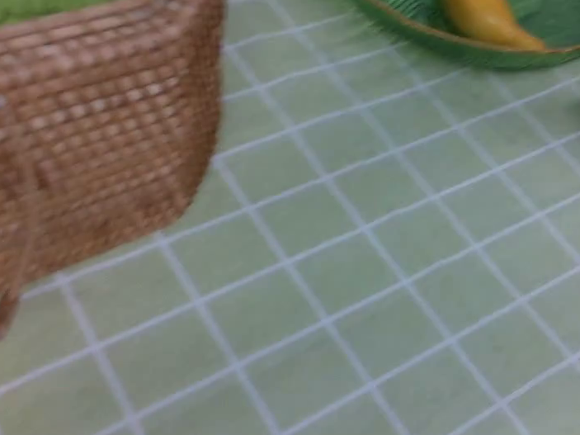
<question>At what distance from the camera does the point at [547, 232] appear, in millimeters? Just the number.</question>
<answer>413</answer>
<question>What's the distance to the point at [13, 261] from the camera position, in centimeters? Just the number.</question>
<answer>33.5</answer>
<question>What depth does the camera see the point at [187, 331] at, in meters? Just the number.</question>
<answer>0.350</answer>
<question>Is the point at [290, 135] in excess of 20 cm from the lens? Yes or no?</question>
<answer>Yes.</answer>
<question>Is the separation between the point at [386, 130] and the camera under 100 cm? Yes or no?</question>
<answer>Yes.</answer>
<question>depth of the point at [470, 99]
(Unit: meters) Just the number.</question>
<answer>0.479</answer>
